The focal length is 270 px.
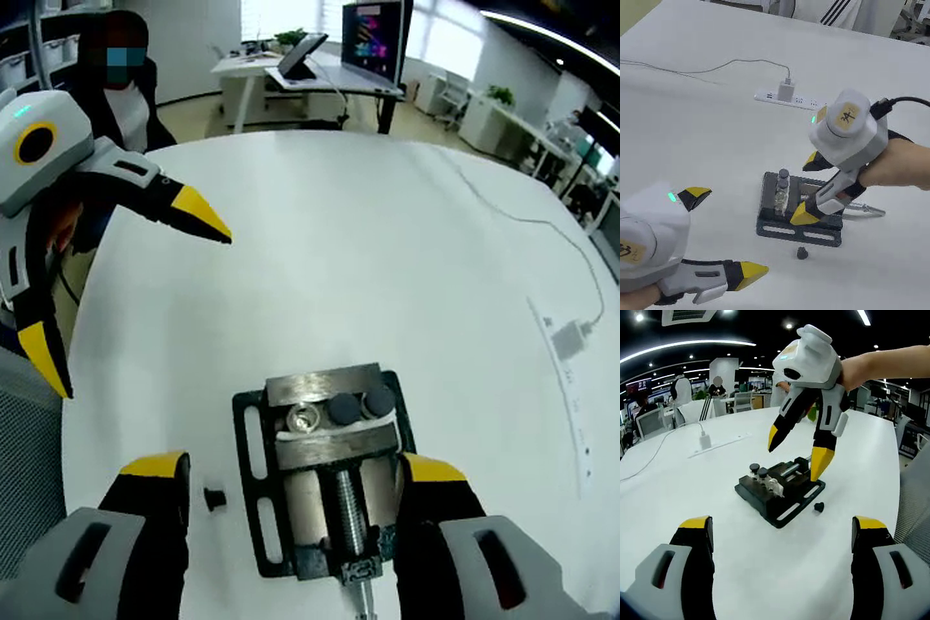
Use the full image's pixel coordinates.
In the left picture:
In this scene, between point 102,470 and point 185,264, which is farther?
point 185,264

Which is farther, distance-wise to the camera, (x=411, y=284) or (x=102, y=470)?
(x=411, y=284)

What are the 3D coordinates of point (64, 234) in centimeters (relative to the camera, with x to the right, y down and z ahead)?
(-18.4, -6.3, 14.1)

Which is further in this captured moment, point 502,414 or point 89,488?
point 502,414

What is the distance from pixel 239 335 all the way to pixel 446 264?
0.251 m

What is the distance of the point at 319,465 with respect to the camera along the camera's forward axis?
0.145 meters

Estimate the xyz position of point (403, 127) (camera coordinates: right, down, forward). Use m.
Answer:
(1.104, -2.081, 2.486)

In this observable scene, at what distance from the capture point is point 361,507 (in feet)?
0.471

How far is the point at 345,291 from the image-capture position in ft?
0.867

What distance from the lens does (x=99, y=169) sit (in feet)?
0.395

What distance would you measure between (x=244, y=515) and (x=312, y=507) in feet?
0.179

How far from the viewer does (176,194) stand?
14.7 cm

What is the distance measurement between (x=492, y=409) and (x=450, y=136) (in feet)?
12.360

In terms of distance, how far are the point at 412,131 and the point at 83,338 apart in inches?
132.70

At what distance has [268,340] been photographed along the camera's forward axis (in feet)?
0.752

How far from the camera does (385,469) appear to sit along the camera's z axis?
0.158 metres

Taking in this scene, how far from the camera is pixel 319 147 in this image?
1.415 ft
